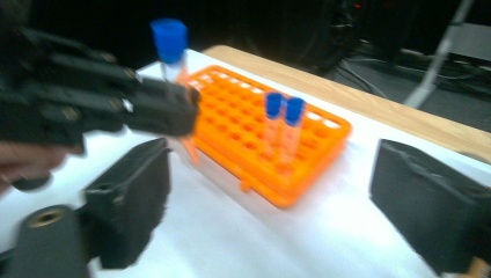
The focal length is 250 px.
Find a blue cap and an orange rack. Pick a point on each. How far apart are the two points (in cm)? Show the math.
Blue cap: at (169, 30), depth ~ 12.6 cm
Orange rack: at (229, 131), depth ~ 28.2 cm
Offset in the image plane ~ 5.1 cm
Depth offset = 28.2 - 12.6 = 15.6 cm
Straight-line distance = sqrt(offset in the image plane**2 + depth offset**2) = sqrt(5.1**2 + 15.6**2) = 16.4 cm
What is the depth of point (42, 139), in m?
0.12
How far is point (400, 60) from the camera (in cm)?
178.5
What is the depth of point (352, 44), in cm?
186.1
